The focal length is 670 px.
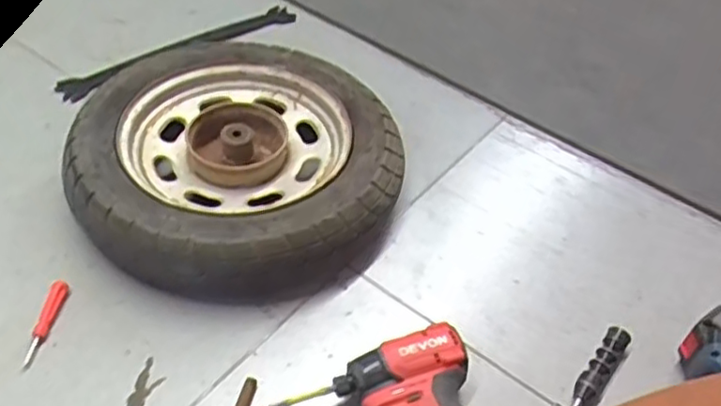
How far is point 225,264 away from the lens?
2.254 ft

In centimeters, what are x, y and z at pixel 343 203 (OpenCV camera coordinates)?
(-1.9, 0.1, 74.4)

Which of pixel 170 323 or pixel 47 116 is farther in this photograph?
pixel 47 116

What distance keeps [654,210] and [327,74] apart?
0.489 meters

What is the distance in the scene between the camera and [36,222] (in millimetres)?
791

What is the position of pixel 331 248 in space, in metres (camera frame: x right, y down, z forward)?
(-0.031, 0.050, 0.734)

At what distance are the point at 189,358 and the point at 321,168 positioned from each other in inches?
11.11

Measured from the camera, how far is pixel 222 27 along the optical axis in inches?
45.09

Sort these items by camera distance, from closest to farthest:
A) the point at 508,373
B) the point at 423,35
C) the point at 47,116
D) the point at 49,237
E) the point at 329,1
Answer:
the point at 508,373 → the point at 49,237 → the point at 47,116 → the point at 423,35 → the point at 329,1

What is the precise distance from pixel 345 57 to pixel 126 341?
637mm

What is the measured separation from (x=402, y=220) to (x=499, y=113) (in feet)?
0.966

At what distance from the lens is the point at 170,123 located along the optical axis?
88.4 cm

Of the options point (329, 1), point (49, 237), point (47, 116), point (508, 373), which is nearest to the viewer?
point (508, 373)

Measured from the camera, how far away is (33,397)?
2.086ft

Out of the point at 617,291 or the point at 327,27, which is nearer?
the point at 617,291

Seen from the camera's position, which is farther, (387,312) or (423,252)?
(423,252)

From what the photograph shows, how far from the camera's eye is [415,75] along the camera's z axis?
3.632ft

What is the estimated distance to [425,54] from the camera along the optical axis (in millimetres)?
1093

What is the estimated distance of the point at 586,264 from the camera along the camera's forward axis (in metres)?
0.827

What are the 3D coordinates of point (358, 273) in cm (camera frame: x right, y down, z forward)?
(-0.3, 8.0, 77.4)

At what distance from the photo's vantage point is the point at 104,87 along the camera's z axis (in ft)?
2.858

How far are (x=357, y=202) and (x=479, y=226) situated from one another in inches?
7.78

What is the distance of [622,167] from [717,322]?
34.0 centimetres
